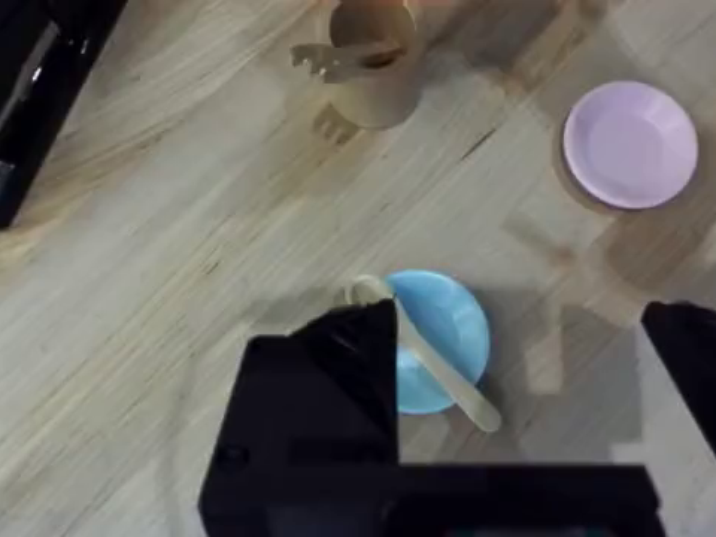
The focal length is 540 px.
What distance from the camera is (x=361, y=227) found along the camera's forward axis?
1.057 ft

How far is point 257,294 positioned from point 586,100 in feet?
0.74

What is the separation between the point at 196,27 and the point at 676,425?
0.37 m

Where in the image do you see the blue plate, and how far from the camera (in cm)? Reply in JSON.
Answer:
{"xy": [439, 342], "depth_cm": 30.2}

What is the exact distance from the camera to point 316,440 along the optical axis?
116 mm

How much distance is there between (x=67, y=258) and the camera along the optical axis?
0.33 metres

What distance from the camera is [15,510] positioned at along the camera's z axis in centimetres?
30.3

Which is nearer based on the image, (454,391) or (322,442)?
(322,442)

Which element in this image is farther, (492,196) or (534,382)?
(492,196)

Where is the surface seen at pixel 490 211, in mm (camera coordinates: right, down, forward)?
(79, -34, 320)

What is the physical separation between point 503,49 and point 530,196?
0.10 metres

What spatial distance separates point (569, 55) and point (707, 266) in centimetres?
15.4

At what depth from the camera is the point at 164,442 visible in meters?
0.30

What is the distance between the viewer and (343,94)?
301mm

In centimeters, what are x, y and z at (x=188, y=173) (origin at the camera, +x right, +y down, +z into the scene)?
(-10.0, -5.6, 33.4)

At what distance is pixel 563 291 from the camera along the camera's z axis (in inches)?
12.15

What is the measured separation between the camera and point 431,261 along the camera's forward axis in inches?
12.44
